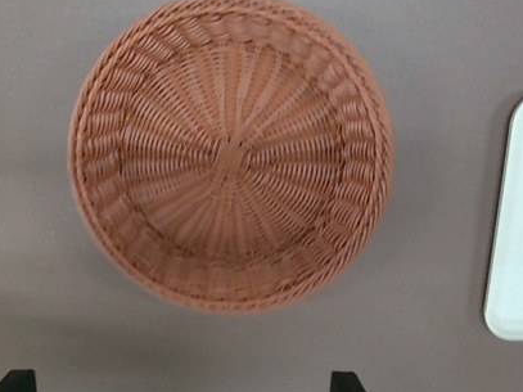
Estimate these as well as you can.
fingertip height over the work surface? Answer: About 362 millimeters.
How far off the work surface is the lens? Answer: About 500 millimeters.
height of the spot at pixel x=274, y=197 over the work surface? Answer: About 17 millimeters.
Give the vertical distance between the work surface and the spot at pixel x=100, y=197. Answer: About 42 millimeters.
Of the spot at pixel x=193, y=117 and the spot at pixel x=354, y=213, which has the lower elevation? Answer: The spot at pixel x=193, y=117.
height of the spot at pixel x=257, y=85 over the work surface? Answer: About 17 millimeters.
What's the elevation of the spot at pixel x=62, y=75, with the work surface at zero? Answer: About 0 millimeters.
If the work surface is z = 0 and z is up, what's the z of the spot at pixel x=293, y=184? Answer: About 17 millimeters.
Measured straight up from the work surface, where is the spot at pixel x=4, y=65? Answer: About 0 millimeters.
